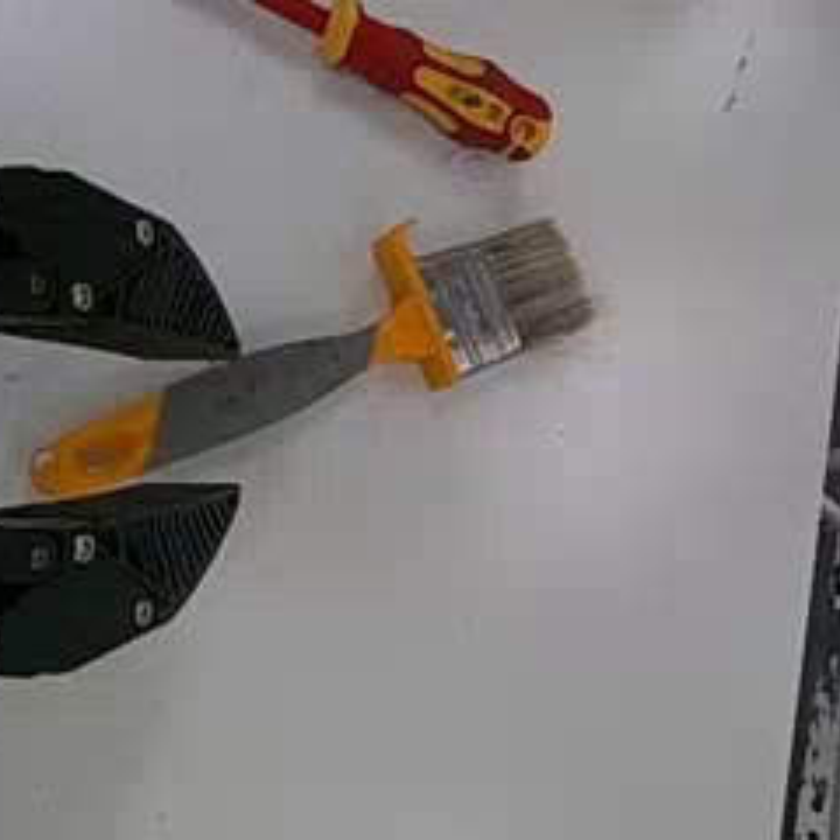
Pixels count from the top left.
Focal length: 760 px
Is the width of the brush handle at (236, 397) under 2 inches? -> Yes
Compared to the brush handle at (236, 397), does the red-and-yellow handle at (453, 85) lie to the left or the right in this wrist-camera image? -> Right
If the red-and-yellow handle at (453, 85) were slid to the brush handle at (236, 397), which way would it move in the image, down or up? -> Down
